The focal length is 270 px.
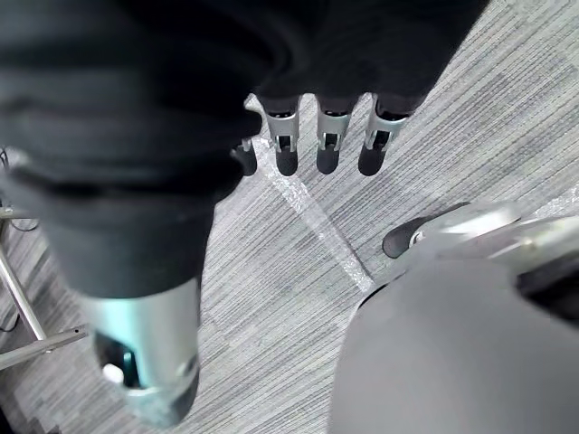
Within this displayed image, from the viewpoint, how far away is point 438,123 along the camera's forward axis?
21.60 inches

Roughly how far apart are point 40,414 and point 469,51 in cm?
182.8

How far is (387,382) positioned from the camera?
4.01 inches

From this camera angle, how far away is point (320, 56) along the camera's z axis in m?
0.067

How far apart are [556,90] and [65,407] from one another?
1.702 meters

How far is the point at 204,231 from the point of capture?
6.6 centimetres

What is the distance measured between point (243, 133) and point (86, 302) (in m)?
0.054

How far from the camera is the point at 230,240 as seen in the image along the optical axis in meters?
0.717

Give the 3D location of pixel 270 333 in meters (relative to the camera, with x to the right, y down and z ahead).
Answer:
(-0.029, 0.269, 0.700)

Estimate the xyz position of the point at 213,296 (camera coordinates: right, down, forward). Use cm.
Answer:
(-18.7, 18.6, 74.8)

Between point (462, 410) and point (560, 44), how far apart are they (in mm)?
721

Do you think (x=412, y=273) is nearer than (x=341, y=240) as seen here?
Yes

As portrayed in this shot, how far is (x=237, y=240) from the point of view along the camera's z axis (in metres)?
0.710

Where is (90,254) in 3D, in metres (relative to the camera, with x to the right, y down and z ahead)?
(-0.039, 0.005, 0.056)

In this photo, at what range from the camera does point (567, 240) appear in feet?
0.420

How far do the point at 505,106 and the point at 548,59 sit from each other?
10.8 centimetres

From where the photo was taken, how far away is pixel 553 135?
492 millimetres

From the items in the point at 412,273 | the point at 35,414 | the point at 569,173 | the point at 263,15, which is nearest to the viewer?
the point at 263,15

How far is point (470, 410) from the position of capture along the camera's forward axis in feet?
0.251

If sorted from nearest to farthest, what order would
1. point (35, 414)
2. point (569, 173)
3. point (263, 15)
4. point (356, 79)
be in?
point (263, 15) → point (356, 79) → point (569, 173) → point (35, 414)

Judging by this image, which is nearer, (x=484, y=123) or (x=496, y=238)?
(x=496, y=238)

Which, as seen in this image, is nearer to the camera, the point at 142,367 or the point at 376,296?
the point at 142,367

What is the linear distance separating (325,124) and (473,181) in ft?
1.732
